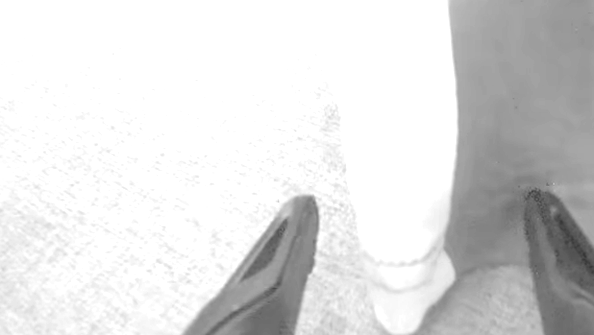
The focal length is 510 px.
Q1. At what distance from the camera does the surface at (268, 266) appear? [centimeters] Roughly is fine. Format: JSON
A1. {"answer_cm": 9}

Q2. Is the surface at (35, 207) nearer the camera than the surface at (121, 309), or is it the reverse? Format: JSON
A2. {"answer": "surface at (121, 309)"}

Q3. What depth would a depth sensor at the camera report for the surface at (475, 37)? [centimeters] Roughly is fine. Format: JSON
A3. {"answer_cm": 7}

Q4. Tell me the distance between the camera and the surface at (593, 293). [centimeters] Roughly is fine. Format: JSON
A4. {"answer_cm": 7}

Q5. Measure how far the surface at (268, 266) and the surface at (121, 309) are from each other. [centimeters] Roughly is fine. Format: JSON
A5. {"answer_cm": 6}

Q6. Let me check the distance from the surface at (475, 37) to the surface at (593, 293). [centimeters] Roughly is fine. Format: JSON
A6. {"answer_cm": 4}

